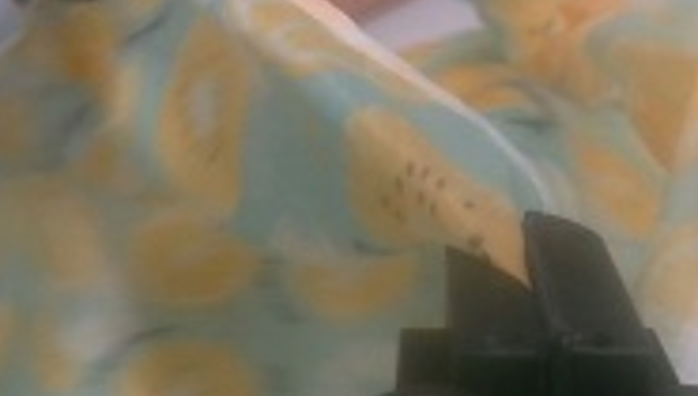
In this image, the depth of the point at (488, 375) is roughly 3.2 in.
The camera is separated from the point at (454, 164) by 5.4 in.
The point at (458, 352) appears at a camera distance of 3.3 in.
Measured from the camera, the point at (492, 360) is 3.2 in away.
